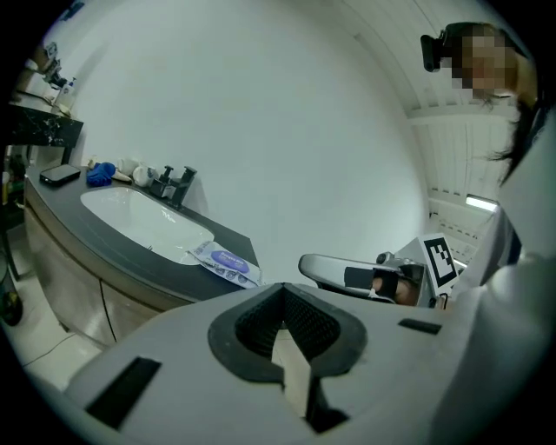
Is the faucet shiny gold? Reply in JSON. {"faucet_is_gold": false, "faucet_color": "black"}
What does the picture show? A fisheye view from a gripper shows a dark countertop with a white sink, a black faucet and a white and purple pack, with another gripper device and a person with a pixelated face on the right.
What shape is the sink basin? The sink basin is a rounded, elongated oval.
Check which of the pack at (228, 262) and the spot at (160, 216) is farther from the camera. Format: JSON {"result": "spot at (160, 216)"}
